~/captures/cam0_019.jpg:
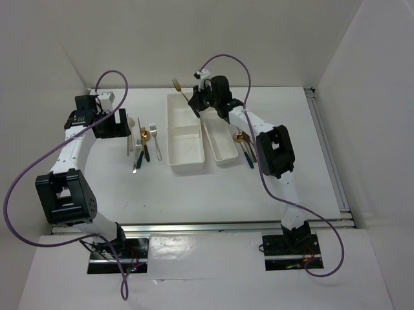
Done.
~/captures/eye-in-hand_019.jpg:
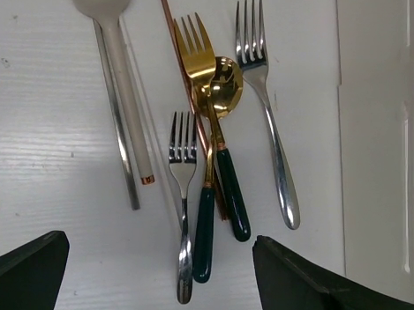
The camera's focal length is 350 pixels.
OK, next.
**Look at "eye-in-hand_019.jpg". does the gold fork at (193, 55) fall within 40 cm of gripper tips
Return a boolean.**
True

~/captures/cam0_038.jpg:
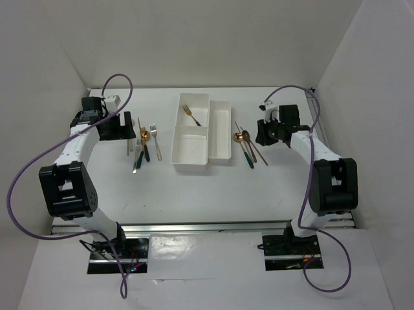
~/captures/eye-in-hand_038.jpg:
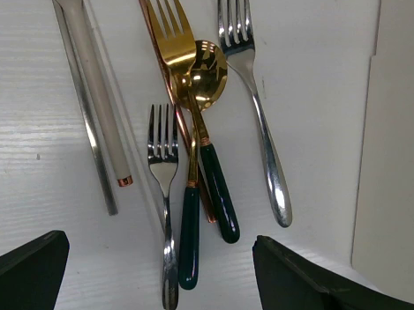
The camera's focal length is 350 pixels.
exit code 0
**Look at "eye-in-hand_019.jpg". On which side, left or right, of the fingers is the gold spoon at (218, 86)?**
right

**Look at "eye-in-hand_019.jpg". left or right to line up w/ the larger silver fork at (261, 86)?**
right

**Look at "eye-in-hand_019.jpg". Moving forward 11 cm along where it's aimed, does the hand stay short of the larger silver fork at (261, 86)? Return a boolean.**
True

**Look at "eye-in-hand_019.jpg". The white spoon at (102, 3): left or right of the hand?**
left

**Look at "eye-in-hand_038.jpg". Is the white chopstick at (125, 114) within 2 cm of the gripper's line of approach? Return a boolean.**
False

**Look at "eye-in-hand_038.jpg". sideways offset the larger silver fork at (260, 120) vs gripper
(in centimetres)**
right by 7.3

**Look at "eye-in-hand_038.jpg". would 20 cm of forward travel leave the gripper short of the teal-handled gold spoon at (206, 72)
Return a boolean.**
False

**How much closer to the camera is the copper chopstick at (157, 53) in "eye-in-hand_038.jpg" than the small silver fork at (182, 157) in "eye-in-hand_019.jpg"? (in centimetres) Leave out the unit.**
4.3

